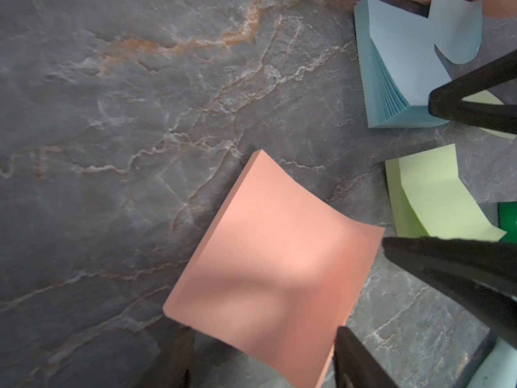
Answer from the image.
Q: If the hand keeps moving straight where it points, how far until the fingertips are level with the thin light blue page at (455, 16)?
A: 20.5 cm
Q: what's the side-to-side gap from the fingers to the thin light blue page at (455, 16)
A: 18.1 cm to the right
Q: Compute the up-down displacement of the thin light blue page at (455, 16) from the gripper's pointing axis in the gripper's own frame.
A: 13.7 cm up
